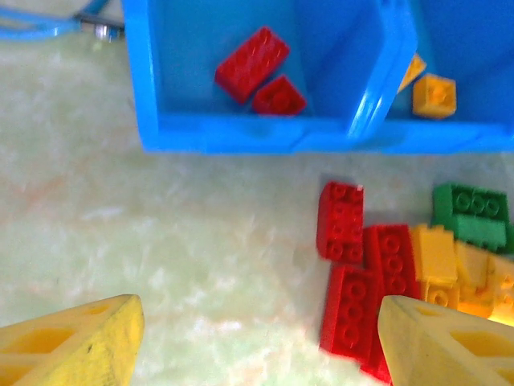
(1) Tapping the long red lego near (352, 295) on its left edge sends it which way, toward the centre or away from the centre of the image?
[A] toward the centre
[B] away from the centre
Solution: [B] away from the centre
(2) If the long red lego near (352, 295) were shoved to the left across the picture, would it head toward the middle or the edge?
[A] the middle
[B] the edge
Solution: [A] the middle
